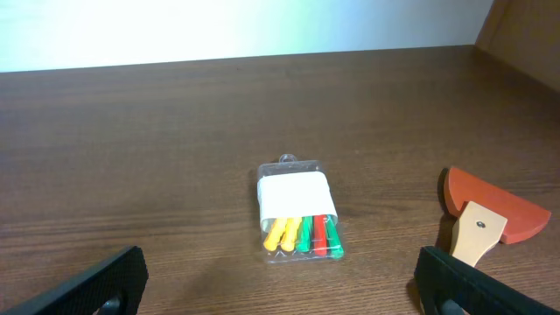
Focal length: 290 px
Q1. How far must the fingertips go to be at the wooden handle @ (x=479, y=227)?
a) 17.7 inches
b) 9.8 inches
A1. b)

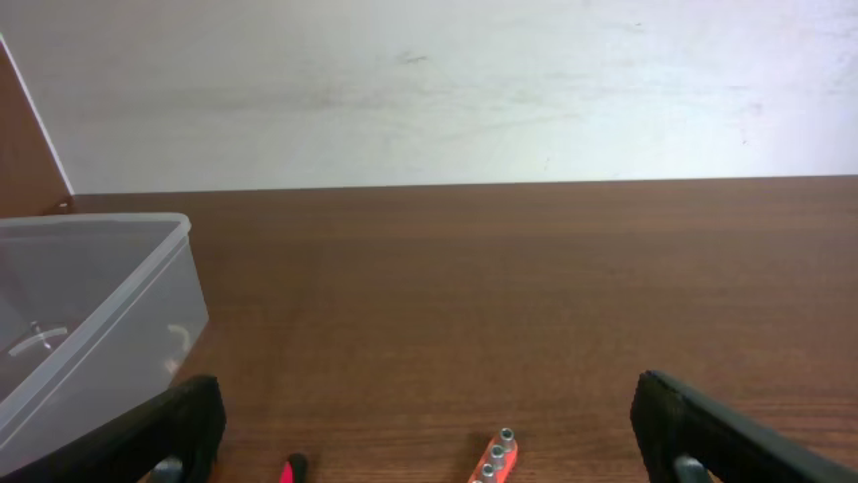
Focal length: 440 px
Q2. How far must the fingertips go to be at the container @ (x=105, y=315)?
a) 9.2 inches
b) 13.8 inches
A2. a)

